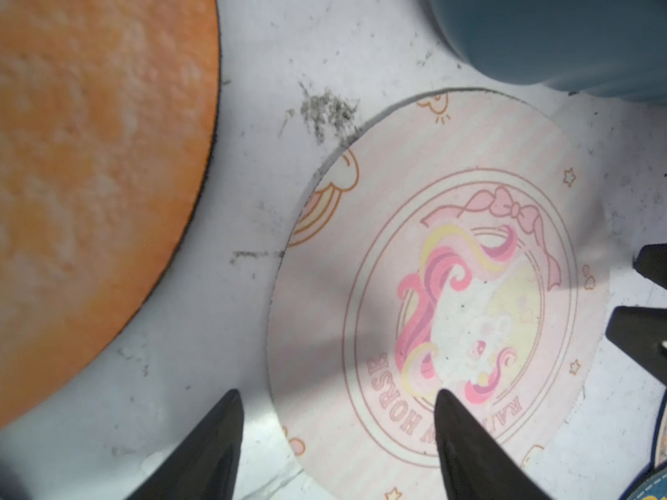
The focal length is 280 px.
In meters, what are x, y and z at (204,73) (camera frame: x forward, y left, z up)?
(0.075, 0.034, 0.044)

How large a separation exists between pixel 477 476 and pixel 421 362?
49 mm

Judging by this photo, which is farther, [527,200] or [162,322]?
[527,200]

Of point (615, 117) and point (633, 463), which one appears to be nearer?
point (615, 117)

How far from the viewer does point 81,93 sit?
0.227 ft

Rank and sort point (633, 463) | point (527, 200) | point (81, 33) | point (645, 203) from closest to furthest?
point (81, 33) → point (527, 200) → point (645, 203) → point (633, 463)

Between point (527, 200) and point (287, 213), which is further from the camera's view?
point (527, 200)

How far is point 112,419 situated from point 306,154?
9.6cm

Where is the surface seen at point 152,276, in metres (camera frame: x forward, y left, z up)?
(0.078, 0.049, -0.007)

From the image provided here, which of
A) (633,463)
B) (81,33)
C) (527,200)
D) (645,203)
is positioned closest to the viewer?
(81,33)

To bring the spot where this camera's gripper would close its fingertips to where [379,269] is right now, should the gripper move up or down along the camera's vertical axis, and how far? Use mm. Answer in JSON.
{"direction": "up", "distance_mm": 42}

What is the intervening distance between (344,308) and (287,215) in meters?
0.04

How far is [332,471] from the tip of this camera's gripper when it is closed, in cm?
3.7

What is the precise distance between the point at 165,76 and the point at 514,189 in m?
0.13

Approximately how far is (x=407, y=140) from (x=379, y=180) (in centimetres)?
1.8

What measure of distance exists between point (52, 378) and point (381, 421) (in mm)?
107

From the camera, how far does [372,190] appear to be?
0.333ft

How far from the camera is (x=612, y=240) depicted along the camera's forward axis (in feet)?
0.48

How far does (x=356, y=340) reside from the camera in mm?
108

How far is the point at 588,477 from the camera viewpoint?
6.63 inches

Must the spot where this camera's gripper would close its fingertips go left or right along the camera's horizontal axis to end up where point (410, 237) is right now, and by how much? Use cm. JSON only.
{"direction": "right", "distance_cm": 2.6}

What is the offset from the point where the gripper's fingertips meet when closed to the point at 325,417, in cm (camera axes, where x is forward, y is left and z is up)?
(1.3, 0.7, -1.1)

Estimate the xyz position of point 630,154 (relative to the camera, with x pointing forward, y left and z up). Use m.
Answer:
(0.141, -0.157, 0.047)

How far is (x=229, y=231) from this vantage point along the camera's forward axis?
90 millimetres

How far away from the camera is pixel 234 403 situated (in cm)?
8.3

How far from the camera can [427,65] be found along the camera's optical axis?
0.10m

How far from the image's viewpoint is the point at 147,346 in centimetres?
8.7
